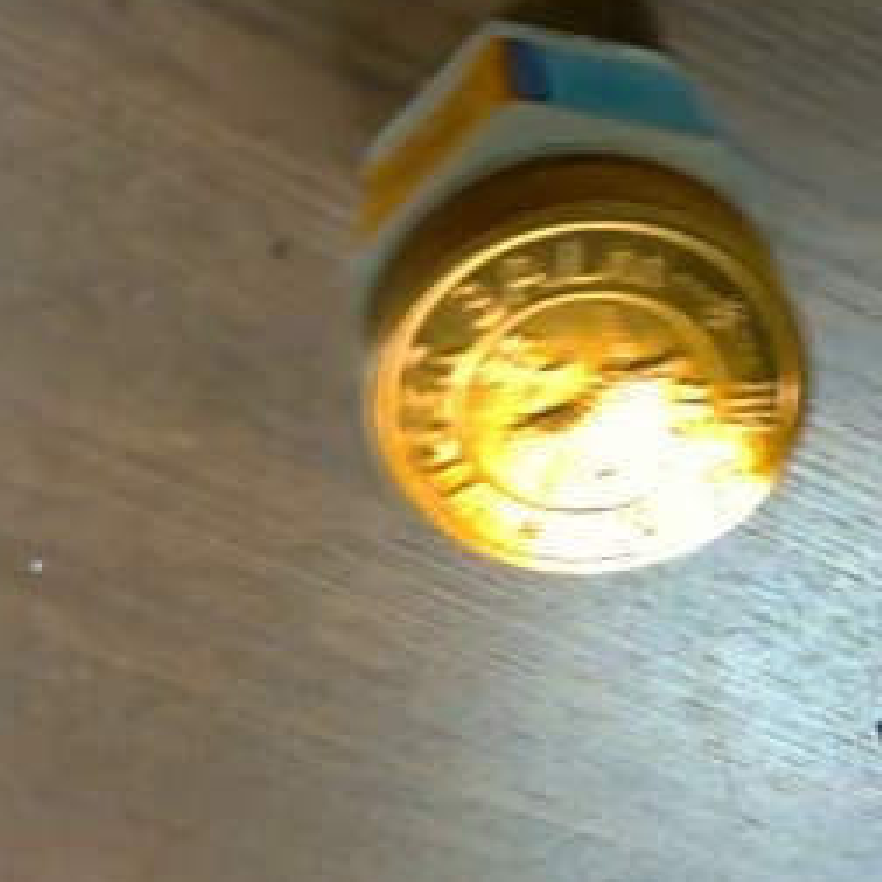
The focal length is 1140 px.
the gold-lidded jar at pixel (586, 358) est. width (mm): 36
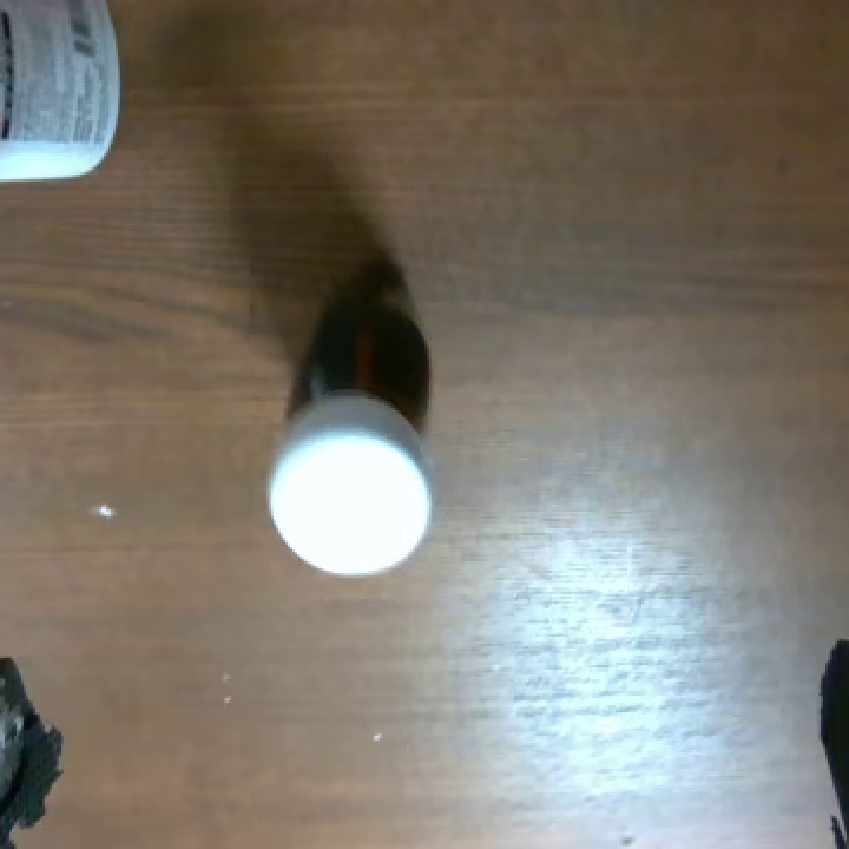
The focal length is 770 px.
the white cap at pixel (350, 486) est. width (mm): 29
